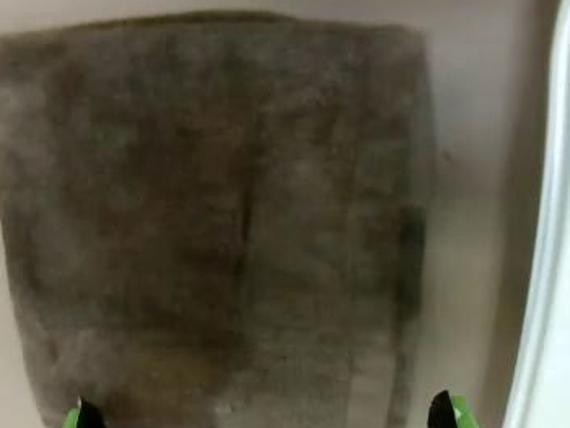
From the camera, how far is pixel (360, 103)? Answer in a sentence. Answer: The camera is separated from pixel (360, 103) by 18.9 centimeters.
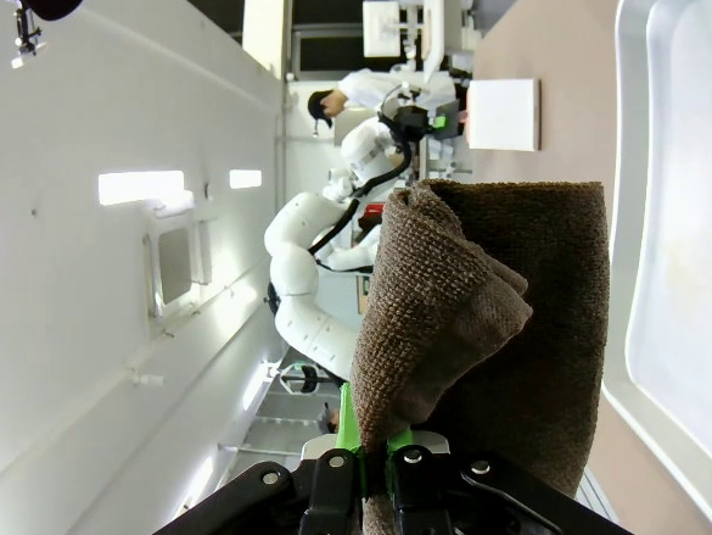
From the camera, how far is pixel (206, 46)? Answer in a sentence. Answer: The camera is separated from pixel (206, 46) by 338.4 centimeters.
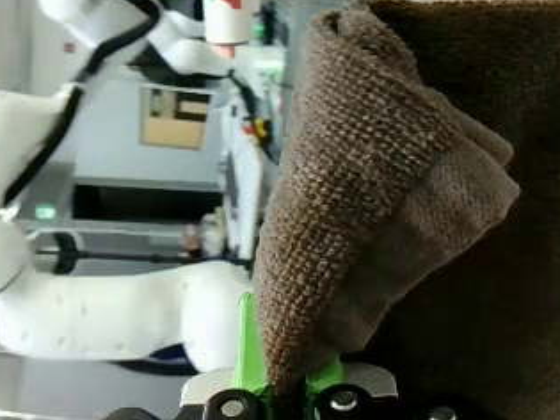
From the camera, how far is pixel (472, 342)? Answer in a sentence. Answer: The camera is separated from pixel (472, 342) by 13.6 centimeters.
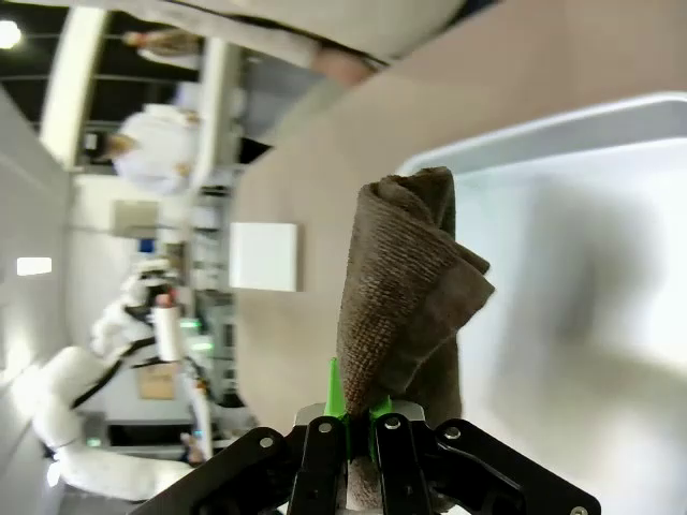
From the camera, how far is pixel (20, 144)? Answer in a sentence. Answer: The camera is separated from pixel (20, 144) by 283.5 centimeters.
